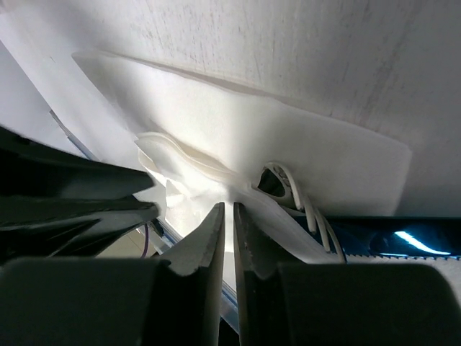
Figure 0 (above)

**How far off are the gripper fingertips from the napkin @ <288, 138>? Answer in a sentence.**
The napkin @ <288, 138> lies roughly 6.6 cm from the fingertips.

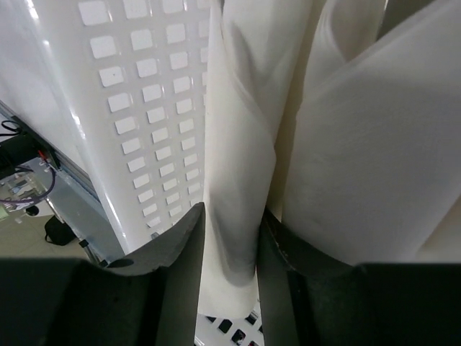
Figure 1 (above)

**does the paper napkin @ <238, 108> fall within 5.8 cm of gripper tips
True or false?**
False

